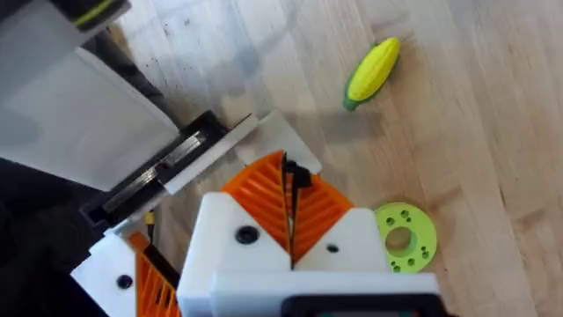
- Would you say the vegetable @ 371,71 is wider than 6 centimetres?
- No.
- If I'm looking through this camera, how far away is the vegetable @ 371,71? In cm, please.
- 34.8 centimetres.
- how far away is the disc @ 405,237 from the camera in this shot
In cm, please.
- 39.8 centimetres.
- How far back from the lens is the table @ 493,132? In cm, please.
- 38.7 centimetres.
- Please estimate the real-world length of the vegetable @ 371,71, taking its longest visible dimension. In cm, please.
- 9.4 centimetres.
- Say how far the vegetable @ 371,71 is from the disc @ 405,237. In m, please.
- 0.206 metres.
